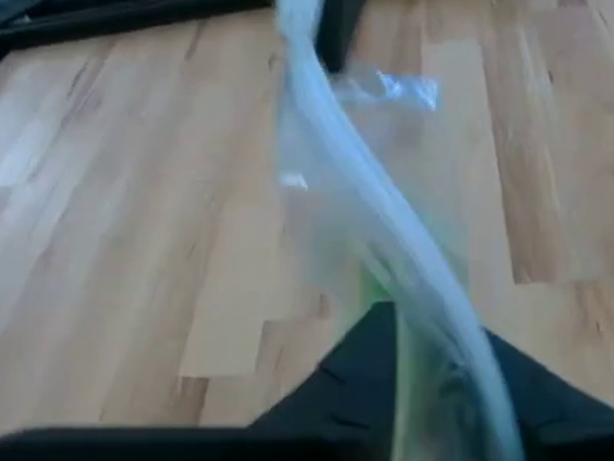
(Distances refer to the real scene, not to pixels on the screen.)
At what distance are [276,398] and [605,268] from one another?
0.181 m

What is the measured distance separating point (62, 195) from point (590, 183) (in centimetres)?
37.3

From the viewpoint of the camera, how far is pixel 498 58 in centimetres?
36.6

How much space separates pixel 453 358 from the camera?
0.276 feet

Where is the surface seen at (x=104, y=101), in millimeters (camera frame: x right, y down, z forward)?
(-179, -116, 479)

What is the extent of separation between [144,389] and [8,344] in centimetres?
10.7

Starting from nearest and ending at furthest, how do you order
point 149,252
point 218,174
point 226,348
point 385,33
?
1. point 226,348
2. point 149,252
3. point 218,174
4. point 385,33

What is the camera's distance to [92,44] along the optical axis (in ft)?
1.844

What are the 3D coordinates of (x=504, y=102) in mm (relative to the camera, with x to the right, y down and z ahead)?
(137, -89, 334)

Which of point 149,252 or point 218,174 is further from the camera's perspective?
point 218,174

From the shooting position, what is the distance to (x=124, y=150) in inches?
16.65

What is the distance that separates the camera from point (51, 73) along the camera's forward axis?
0.542 m

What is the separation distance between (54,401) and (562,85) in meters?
0.371

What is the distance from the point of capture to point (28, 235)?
38.8 centimetres

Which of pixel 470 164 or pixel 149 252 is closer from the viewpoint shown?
pixel 470 164

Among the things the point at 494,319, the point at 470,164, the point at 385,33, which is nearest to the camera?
the point at 494,319

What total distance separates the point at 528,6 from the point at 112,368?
404 millimetres

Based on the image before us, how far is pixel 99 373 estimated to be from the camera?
0.962 feet

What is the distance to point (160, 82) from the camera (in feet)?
1.561

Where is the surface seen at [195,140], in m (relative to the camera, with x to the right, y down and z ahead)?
(-0.084, -0.070, 0.405)

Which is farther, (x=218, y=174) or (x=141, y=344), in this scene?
(x=218, y=174)

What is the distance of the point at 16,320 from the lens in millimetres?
337

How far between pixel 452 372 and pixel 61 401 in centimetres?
26.8
